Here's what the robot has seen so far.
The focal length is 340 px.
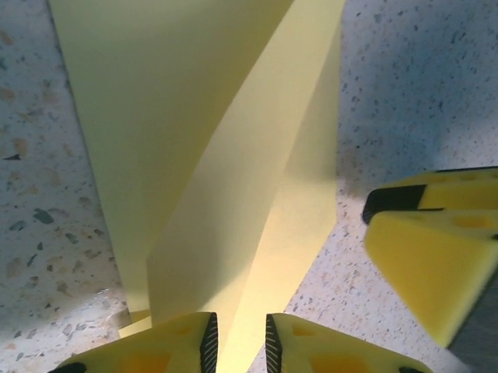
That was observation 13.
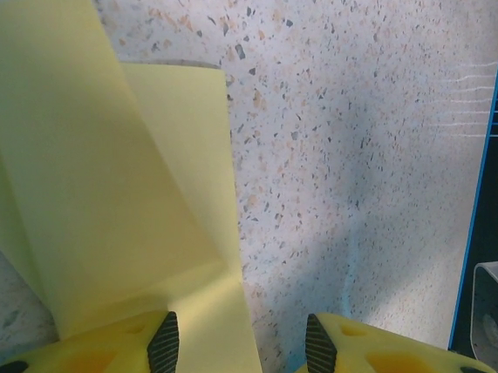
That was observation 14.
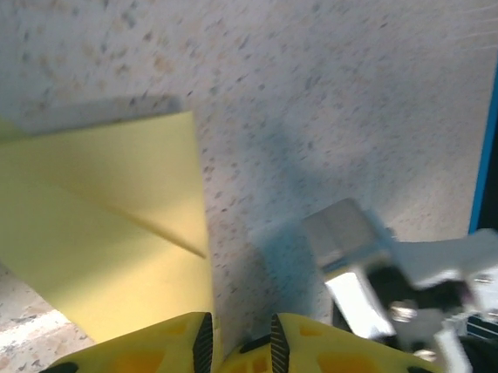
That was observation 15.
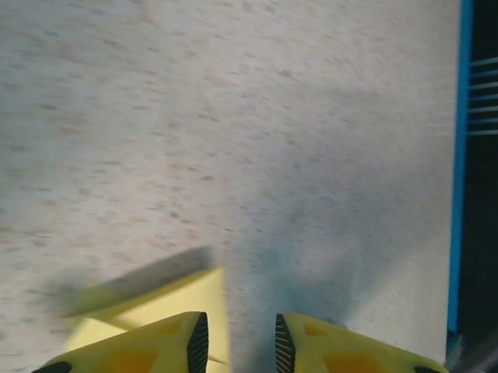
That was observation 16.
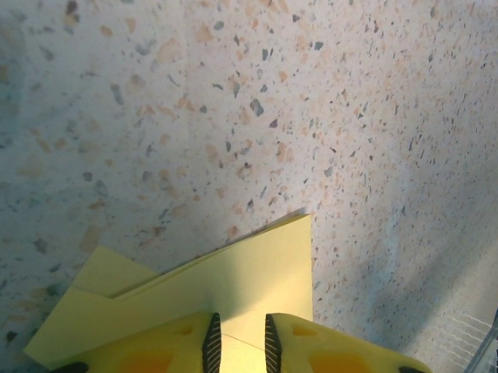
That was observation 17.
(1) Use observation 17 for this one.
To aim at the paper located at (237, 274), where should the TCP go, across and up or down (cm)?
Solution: 0.1 cm left; 1.2 cm up
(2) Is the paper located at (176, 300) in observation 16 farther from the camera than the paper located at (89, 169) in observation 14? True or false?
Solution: true
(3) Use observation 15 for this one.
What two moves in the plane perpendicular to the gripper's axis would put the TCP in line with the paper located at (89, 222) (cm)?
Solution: 5.1 cm left; 1.7 cm up
